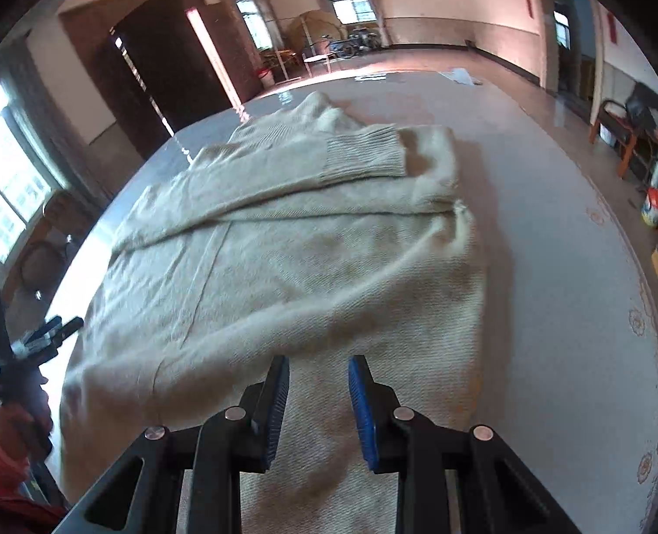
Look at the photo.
- the ribbed cuff at pixel x=363, y=155 range from camera (mm): 253
- far object the surface at x=142, y=259 vs the surface at x=113, y=425: surface at x=142, y=259
- Distance (the surface at x=119, y=118, the ribbed cuff at pixel x=363, y=155) (mm): 3274
